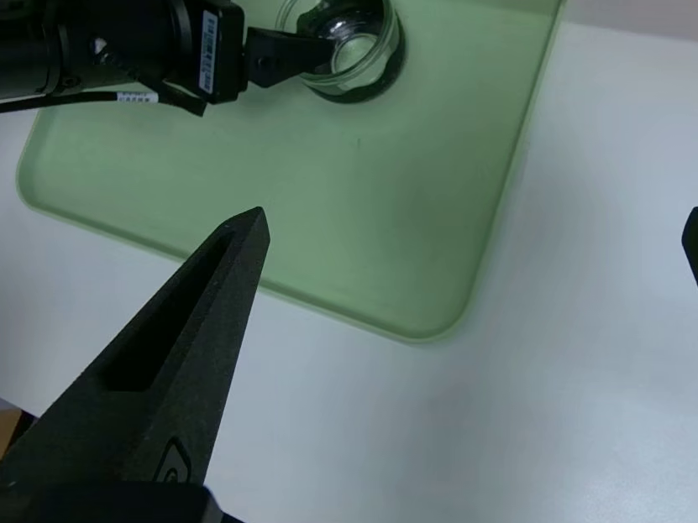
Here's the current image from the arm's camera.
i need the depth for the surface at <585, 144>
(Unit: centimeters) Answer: 31.6 centimeters
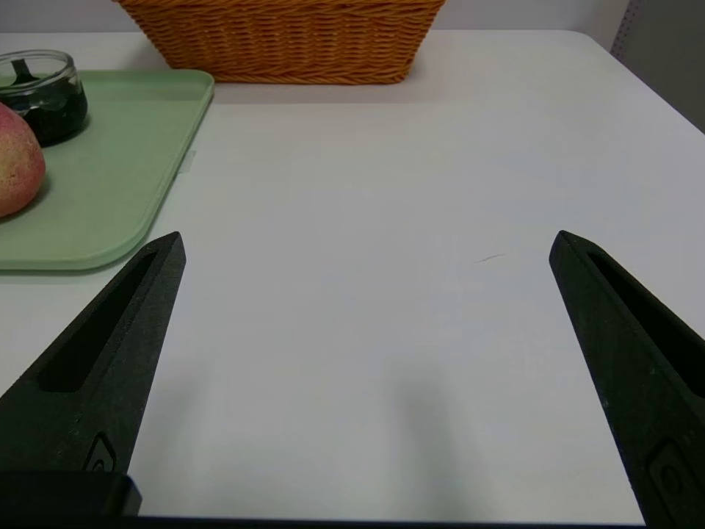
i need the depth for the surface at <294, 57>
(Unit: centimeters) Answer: 42.6 centimeters
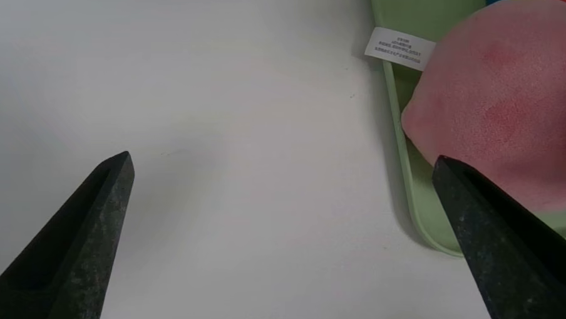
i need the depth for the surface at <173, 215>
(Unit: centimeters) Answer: 25.5 centimeters
